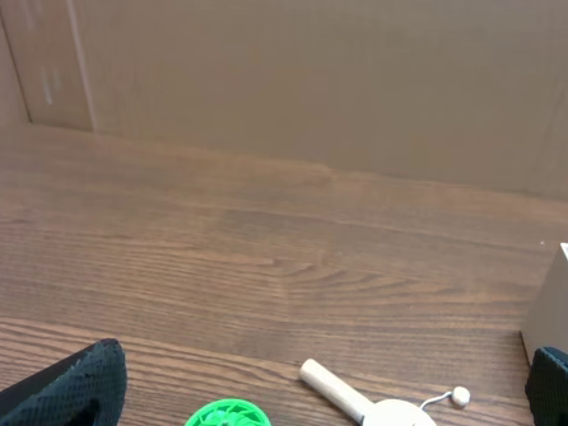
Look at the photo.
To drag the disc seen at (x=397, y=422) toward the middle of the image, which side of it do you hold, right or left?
Left.

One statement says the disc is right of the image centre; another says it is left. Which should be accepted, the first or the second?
The first.

